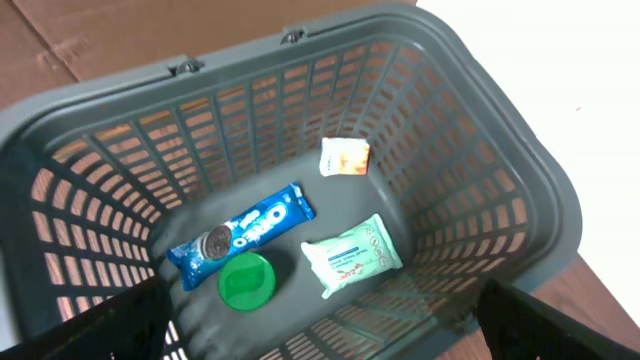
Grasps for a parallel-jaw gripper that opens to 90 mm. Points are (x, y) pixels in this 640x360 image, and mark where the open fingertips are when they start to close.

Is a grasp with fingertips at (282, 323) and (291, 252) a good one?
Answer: No

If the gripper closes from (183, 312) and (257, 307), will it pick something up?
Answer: No

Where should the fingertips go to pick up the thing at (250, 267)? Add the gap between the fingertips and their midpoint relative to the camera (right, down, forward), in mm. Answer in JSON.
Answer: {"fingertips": [[218, 306], [276, 260]], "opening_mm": 86, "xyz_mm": [-91, 126, 399]}

